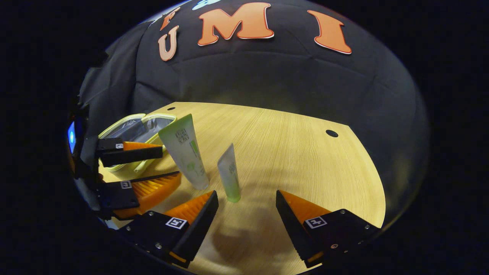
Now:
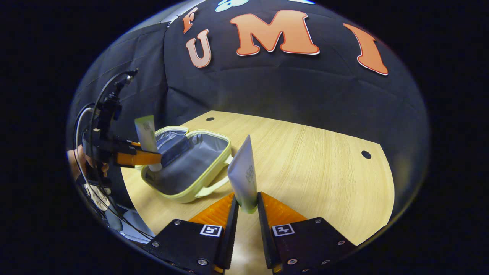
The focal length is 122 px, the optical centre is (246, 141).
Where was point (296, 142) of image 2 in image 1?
[250, 122]
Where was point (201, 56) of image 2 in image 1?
[168, 50]
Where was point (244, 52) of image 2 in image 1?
[204, 42]
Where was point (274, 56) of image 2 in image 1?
[230, 43]
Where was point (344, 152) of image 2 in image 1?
[305, 130]
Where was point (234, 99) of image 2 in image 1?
[194, 87]
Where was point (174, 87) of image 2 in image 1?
[141, 81]
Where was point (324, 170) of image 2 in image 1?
[279, 146]
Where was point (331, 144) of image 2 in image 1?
[289, 124]
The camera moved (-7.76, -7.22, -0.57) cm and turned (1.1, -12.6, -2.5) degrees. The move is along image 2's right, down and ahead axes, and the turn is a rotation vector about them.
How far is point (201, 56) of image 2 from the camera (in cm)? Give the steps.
Same point in image 1: (168, 50)
Lens distortion: too large to triangulate
Depth: about 52.0 cm
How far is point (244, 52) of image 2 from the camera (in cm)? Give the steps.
Same point in image 1: (204, 42)
Lens distortion: too large to triangulate
Depth: about 41.0 cm
